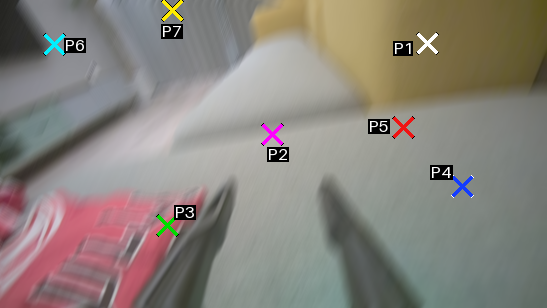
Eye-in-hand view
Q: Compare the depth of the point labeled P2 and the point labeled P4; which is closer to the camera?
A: the point labeled P4
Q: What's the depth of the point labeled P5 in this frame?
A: 10.5 inches
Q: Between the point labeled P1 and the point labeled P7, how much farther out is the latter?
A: 105.4 inches
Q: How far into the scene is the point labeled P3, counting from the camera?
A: 6.9 inches
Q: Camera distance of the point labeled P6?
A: 83.2 inches
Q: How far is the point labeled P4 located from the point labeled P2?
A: 9.9 inches
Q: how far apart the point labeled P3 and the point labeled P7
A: 158.5 inches
